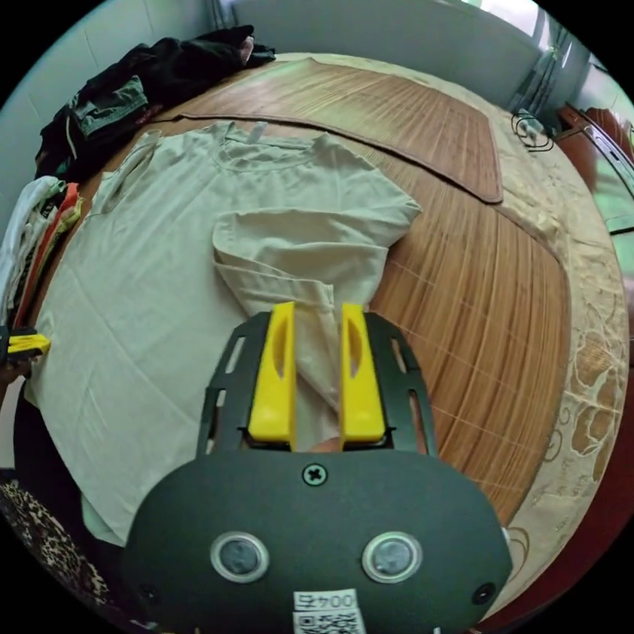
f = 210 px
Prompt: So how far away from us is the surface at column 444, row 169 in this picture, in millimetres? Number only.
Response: 262

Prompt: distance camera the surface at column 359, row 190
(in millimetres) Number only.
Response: 234

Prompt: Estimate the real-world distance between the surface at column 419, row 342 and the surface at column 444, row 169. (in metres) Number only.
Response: 0.303

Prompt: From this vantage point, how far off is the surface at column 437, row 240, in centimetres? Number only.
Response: 22.8

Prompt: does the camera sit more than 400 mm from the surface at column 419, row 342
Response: no

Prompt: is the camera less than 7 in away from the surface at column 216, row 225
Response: no

